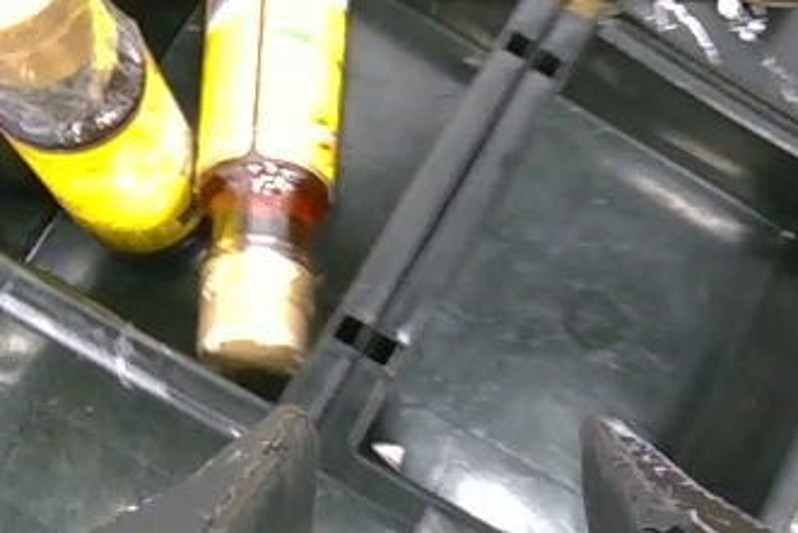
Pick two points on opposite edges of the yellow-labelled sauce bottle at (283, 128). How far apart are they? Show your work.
Actual size ≈ 3.7 cm
Edge pixels: (202, 122), (336, 133)
Size in pixels = sqrt((336 - 202)^2 + (133 - 122)^2) = 134 px
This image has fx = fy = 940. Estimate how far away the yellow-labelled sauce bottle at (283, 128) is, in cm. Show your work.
Depth = focal length * actual size / size in pixels = 940 * 3.7 / 134 = 26.0 cm
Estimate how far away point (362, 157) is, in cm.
32.0
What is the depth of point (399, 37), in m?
0.327
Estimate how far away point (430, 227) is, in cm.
24.1
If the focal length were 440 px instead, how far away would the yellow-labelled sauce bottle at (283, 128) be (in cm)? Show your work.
Depth = focal length * actual size / size in pixels = 440 * 3.7 / 134 = 12.1 cm
